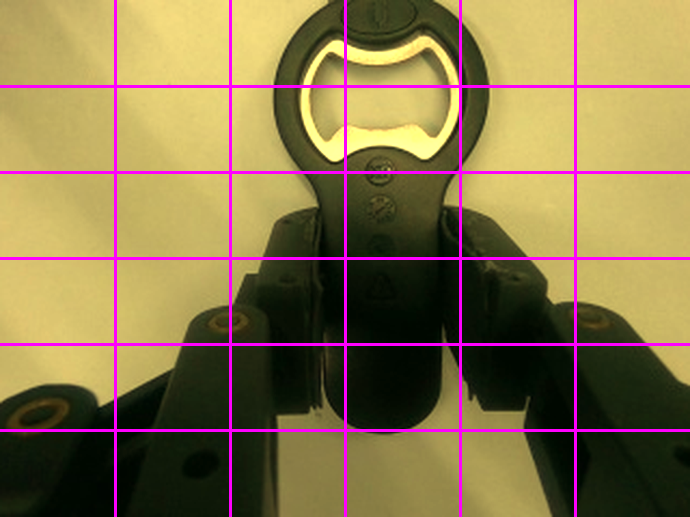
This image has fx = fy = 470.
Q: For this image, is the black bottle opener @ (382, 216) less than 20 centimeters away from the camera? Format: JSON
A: {"result": true}
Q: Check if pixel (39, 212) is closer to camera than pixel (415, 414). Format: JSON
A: {"result": false}
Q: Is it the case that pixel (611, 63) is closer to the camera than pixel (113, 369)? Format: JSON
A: {"result": true}
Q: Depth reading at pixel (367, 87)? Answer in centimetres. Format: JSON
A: {"result_cm": 9.9}
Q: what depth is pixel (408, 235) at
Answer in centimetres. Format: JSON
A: {"result_cm": 9.0}
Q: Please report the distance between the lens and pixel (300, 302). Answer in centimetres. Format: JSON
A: {"result_cm": 7.4}
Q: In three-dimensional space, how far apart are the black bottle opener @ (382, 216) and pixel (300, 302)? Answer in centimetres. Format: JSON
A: {"result_cm": 2.6}
